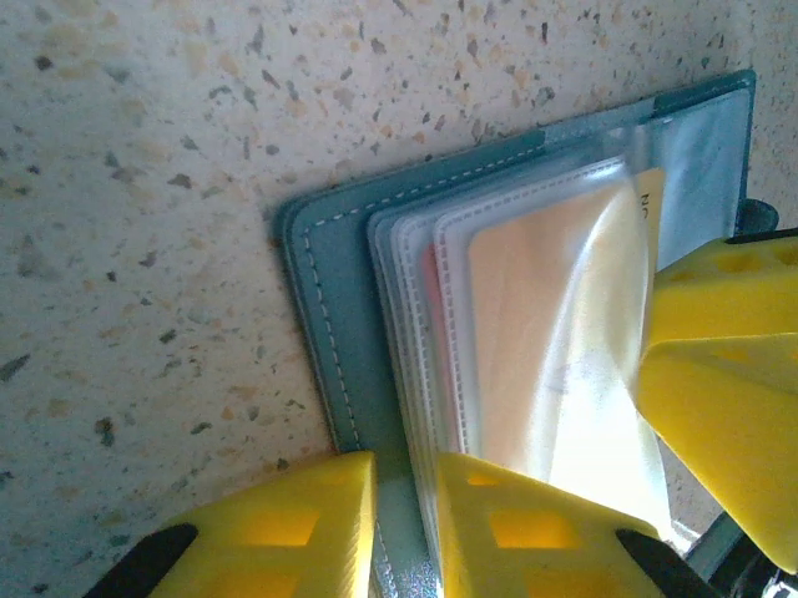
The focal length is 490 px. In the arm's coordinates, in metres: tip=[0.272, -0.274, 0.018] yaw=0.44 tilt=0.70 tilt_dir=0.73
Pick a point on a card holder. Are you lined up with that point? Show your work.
Card holder: pixel (338, 313)
Going straight down, the gripper lands at: (400, 472)
Offset right in the image: about -0.011 m
Offset up in the image: about 0.035 m
Image right, in the arm's axes = (cos(yaw), sin(yaw)) = (cos(0.44), sin(0.44)) = (0.905, 0.426)
Image up, in the arm's axes = (-sin(yaw), cos(yaw)) = (-0.426, 0.905)
Move = offset right * image right + offset up * image up = -0.011 * (0.905, 0.426) + 0.035 * (-0.426, 0.905) = (-0.025, 0.027) m
New position = tip + move = (0.272, -0.274) + (-0.025, 0.027) = (0.247, -0.247) m
Length of the move = sqrt((-0.025)^2 + 0.027^2) = 0.037 m
Lined up (within 0.02 m)? 0.037 >= 0.02, so no
